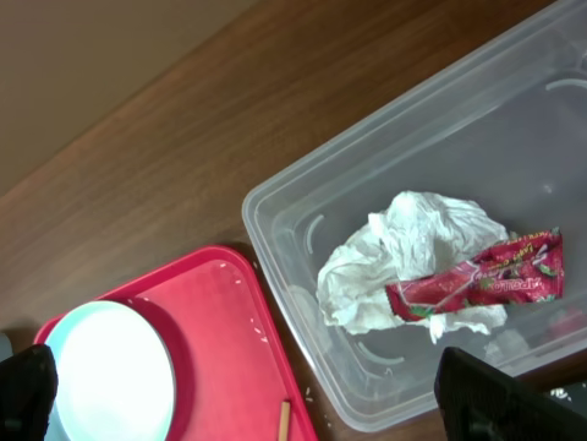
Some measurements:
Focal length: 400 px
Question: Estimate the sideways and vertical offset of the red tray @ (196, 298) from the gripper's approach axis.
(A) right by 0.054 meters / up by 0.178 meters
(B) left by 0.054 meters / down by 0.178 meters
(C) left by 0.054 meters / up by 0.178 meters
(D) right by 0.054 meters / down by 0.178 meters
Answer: B

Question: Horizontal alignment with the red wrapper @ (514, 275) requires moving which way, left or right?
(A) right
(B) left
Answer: A

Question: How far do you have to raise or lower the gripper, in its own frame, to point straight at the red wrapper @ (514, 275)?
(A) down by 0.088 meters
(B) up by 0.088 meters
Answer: A

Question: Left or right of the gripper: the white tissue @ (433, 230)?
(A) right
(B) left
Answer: A

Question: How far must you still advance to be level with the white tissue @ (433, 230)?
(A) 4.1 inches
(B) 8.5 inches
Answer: B

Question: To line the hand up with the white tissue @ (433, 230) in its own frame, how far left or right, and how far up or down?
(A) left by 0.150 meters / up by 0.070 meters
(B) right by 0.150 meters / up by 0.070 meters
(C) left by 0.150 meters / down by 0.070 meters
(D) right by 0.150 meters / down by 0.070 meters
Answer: D

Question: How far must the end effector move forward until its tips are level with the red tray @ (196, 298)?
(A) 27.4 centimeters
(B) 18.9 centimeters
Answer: A

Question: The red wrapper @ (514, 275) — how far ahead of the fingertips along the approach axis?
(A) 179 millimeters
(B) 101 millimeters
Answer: A

